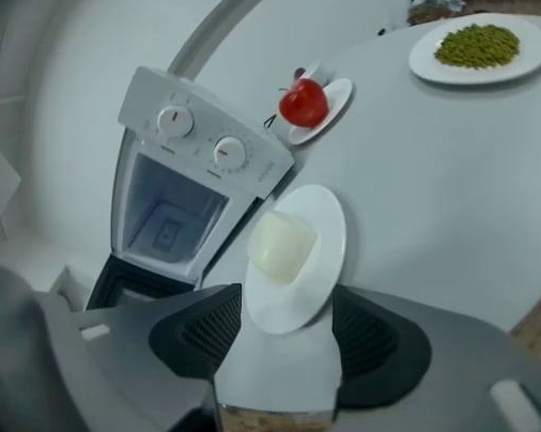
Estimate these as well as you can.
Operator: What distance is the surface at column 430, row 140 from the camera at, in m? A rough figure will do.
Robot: Approximately 0.08 m.
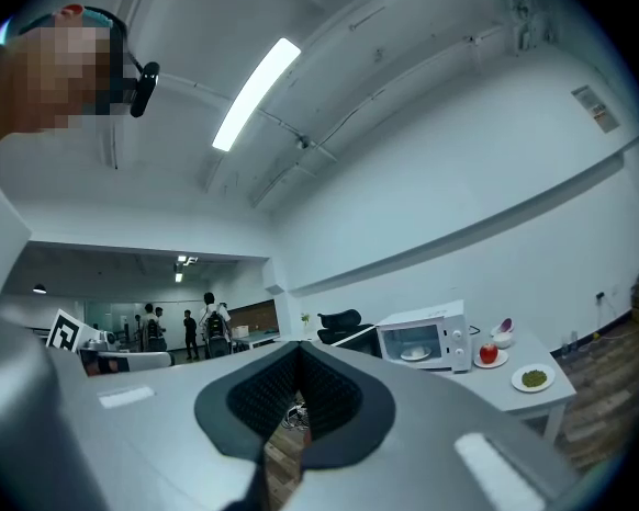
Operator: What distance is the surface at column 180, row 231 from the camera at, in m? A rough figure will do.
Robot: Approximately 1.88 m.
